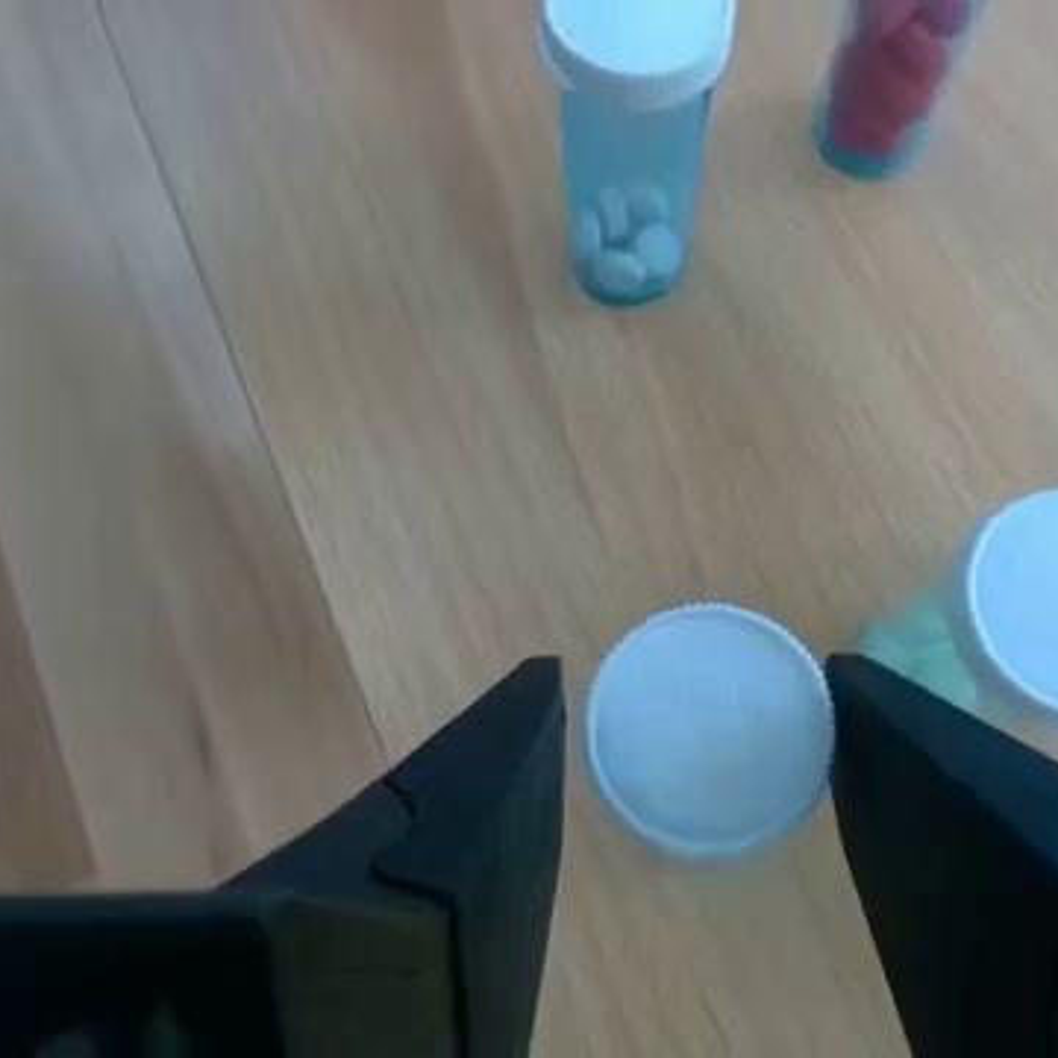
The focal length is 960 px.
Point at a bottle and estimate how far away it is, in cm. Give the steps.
Position in the image: (712, 727)
Endpoints: (709, 603), (709, 856)
Span in the image = 856 - 603 = 253 px
Real span ≈ 2.4 cm
Depth = focal length * real span / span in the image = 960 * 2.4 / 253 = 9.1 cm
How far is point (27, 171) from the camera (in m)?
0.36
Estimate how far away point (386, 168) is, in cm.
19.4
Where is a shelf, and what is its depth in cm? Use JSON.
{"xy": [189, 445], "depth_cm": 33.1}
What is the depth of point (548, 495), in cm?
17.4
